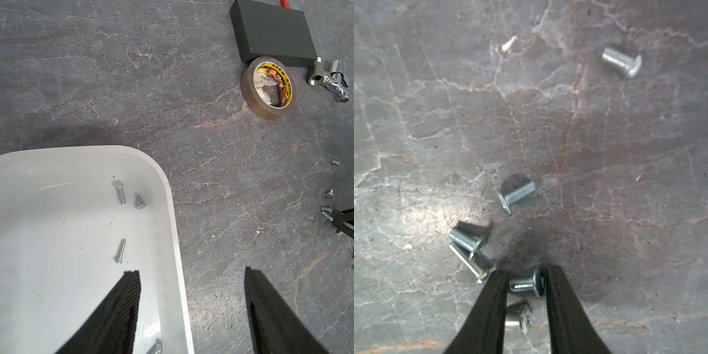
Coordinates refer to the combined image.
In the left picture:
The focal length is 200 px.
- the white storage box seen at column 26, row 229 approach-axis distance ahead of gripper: 90mm
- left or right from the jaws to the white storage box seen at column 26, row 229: left
